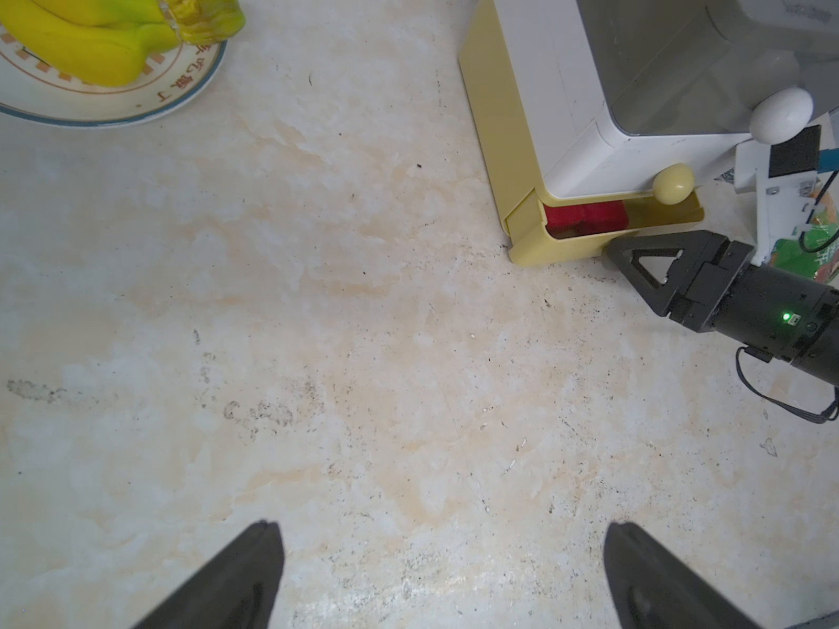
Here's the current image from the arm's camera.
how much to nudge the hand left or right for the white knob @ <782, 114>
205 mm right.
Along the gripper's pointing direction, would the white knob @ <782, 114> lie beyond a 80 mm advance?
yep
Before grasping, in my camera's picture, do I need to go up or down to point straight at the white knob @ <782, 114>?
Head up to aim at the white knob @ <782, 114>.
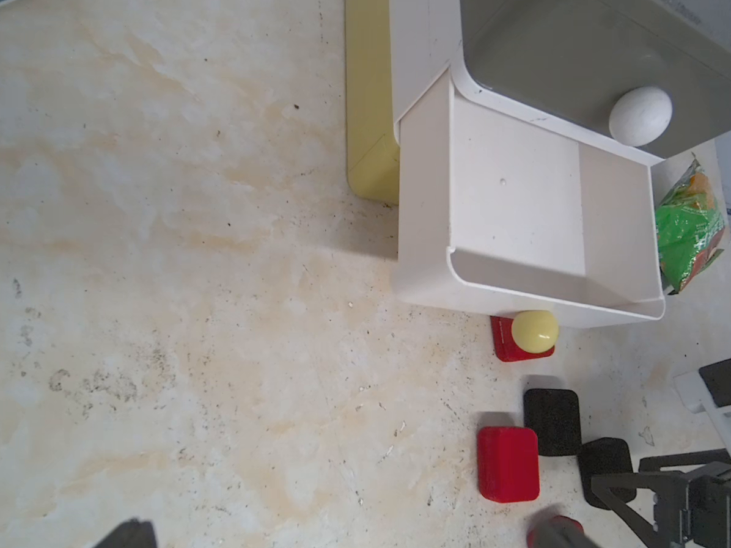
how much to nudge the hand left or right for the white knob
166 mm right.
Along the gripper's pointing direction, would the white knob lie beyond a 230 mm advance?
nope
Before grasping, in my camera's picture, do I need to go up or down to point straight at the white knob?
Head up to aim at the white knob.
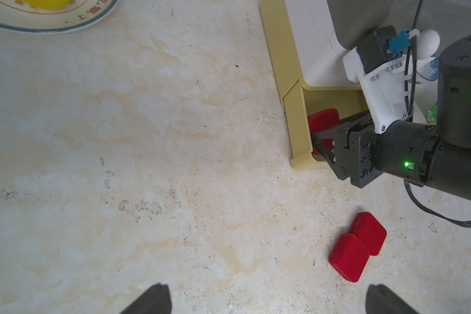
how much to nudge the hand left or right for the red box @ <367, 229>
182 mm right.
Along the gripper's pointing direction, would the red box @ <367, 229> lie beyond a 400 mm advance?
nope
